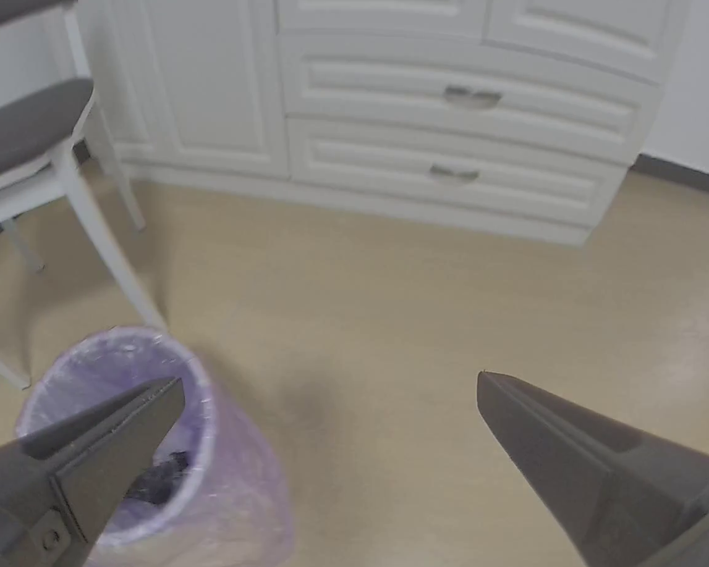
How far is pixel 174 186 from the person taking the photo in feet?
2.958

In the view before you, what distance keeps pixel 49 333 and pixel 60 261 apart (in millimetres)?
249

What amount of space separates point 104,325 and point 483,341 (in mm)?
778

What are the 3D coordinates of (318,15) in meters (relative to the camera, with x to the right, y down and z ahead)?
(-0.059, -0.492, 0.463)

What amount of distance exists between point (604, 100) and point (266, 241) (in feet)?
2.637

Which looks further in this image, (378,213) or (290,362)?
(378,213)

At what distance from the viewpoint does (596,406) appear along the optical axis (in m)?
0.517

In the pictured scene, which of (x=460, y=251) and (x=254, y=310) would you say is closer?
(x=254, y=310)

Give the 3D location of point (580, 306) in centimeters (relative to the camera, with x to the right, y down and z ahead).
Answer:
(51.1, 6.9, 65.7)

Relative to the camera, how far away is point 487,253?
757mm

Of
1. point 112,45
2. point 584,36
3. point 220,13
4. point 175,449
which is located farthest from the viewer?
point 112,45

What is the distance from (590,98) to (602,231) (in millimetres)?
481

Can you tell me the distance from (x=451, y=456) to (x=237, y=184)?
826 millimetres

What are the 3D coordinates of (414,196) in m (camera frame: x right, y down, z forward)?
(0.150, -0.209, 0.763)

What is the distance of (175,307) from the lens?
2.057 ft

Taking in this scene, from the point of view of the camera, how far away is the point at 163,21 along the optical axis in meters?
0.492

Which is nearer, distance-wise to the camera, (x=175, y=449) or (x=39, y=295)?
(x=175, y=449)

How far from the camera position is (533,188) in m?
0.663

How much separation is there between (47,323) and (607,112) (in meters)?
1.293

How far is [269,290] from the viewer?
67.0cm

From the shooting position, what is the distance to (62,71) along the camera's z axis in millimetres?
595

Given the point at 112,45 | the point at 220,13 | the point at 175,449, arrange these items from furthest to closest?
the point at 112,45 → the point at 220,13 → the point at 175,449

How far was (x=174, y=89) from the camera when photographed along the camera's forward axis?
2.069 feet
